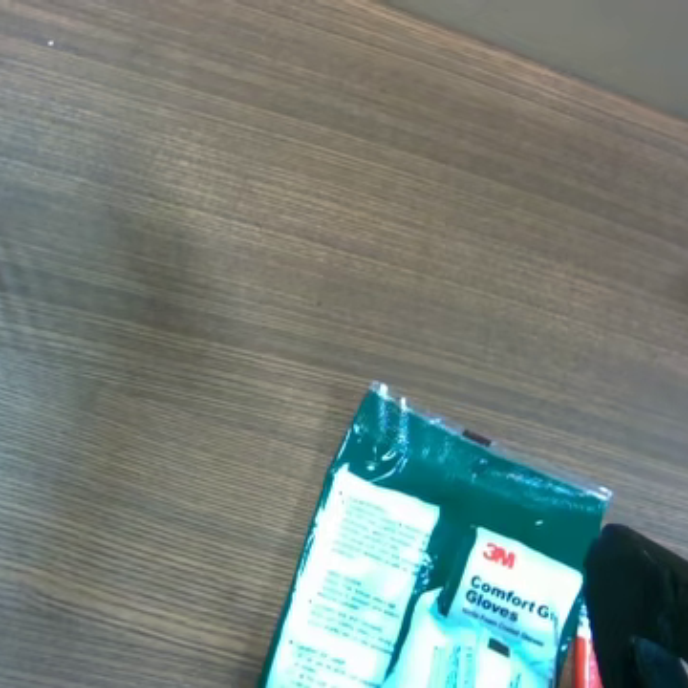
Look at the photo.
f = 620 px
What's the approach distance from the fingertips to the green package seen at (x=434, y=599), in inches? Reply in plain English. Roughly 5.2 inches.
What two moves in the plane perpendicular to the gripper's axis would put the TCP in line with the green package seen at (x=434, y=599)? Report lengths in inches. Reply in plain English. It's 3.1 inches to the right and 6.1 inches down in the gripper's frame.
